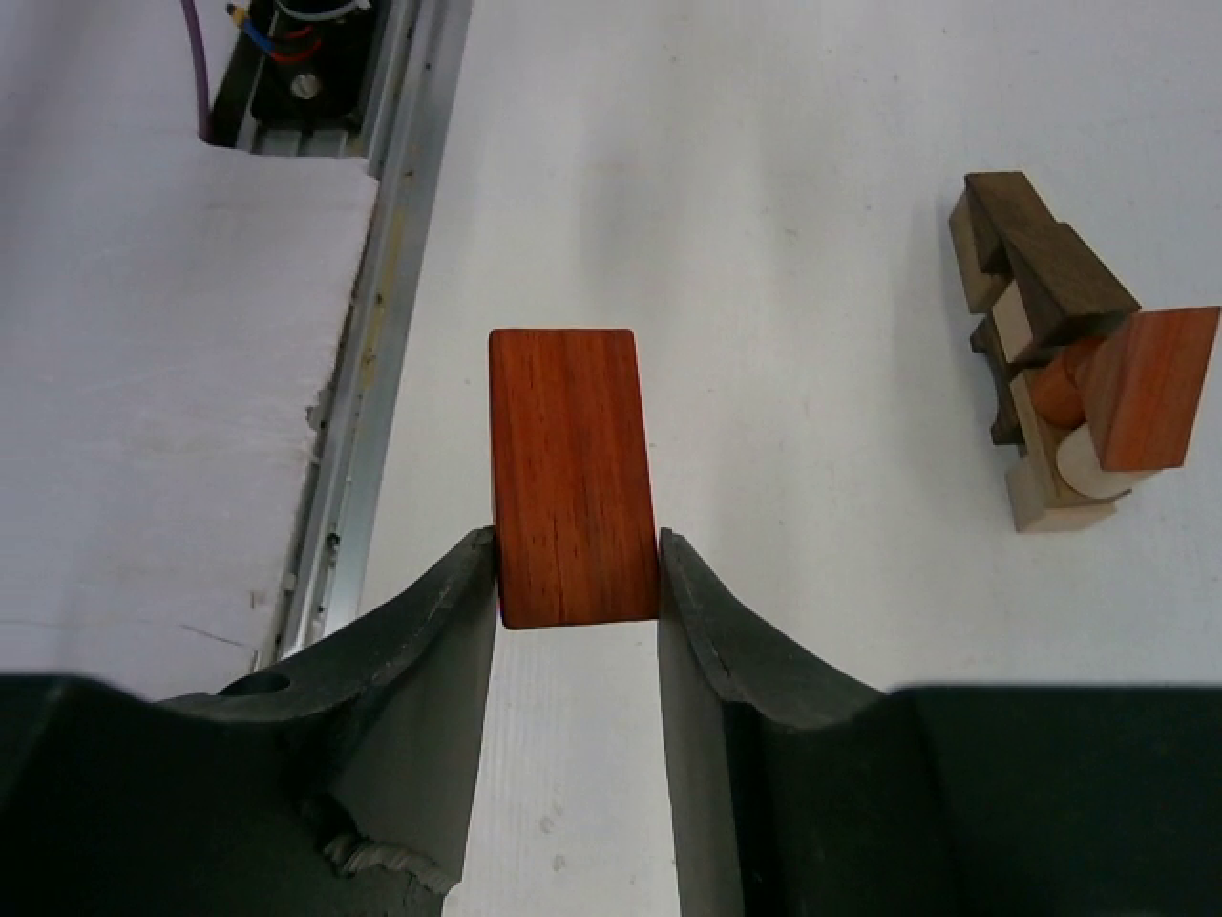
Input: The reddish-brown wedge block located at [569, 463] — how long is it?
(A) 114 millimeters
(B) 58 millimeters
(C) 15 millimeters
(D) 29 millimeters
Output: (B)
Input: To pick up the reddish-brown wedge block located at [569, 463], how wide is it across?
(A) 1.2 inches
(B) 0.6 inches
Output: (A)
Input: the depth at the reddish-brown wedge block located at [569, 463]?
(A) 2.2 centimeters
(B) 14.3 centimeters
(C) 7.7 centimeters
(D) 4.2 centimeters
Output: (B)
